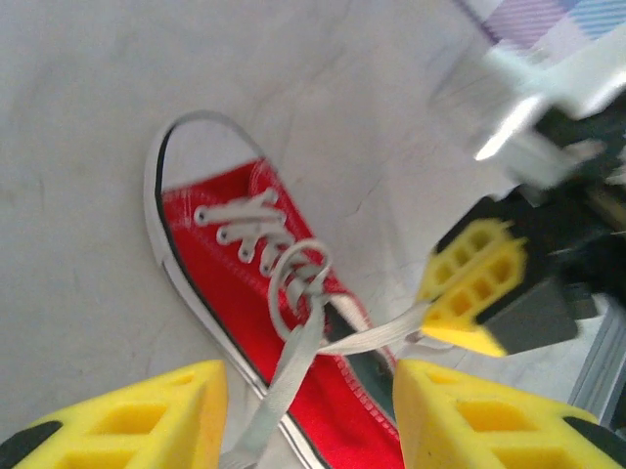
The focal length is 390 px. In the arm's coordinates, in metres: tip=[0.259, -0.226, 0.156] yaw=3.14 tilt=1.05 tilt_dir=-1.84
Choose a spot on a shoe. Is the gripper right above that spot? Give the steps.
Shoe: at (236, 254)
Where the gripper would land: (199, 426)
Offset right in the image ≈ 0.002 m
Offset up in the image ≈ 0.085 m
Image right, in the arm's axes = (cos(yaw), sin(yaw)) = (cos(3.14), sin(3.14)) = (-1.000, 0.002)
Image up, in the arm's axes = (-sin(yaw), cos(yaw)) = (-0.002, -1.000)
Move = offset right × image right + offset up × image up = 0.002 × (-1.000, 0.002) + 0.085 × (-0.002, -1.000) = (-0.002, -0.085) m
Goal = tip + move = (0.259, -0.226) + (-0.002, -0.085) = (0.257, -0.311) m
Length of the move = √((-0.002)² + (-0.085)²) = 0.085 m
Lined up (within 0.02 m)? 0.085 ≥ 0.02, so no
